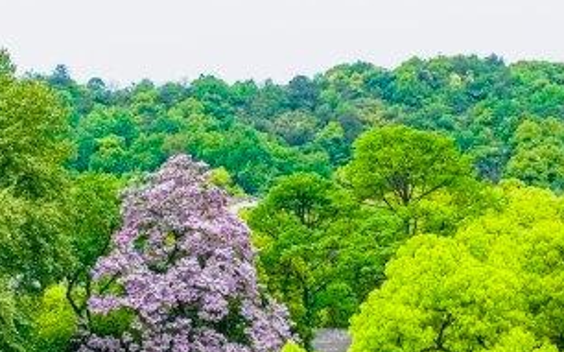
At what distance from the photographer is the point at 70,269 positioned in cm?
3204

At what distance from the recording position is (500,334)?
1432 centimetres

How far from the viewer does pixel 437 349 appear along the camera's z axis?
14.7 m

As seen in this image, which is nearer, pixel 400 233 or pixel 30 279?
pixel 30 279

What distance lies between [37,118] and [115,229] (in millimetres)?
4892

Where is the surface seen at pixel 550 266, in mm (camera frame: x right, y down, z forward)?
(4223, 1460, 15391)

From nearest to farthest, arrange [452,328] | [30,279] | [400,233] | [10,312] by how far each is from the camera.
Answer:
1. [452,328]
2. [10,312]
3. [30,279]
4. [400,233]

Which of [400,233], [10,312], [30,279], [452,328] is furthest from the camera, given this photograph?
[400,233]

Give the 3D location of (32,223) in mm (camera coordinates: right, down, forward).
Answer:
(-7960, 1516, 28742)

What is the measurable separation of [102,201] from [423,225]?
43.0 feet

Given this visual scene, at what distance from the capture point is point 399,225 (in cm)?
3719

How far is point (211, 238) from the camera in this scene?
99.1ft

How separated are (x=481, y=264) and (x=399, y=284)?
137 centimetres

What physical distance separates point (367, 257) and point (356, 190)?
7509 mm

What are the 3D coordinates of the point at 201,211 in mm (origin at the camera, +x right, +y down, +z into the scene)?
(-2686, 1173, 30800)

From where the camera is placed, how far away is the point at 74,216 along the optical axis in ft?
106

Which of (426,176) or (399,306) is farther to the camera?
(426,176)

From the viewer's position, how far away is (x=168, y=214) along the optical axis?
99.6 ft

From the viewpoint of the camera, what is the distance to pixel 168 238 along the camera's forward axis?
30.3m

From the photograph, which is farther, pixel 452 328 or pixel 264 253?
pixel 264 253

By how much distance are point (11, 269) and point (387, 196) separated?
20370mm

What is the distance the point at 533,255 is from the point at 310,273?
74.5 feet

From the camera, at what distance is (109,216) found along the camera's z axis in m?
33.5
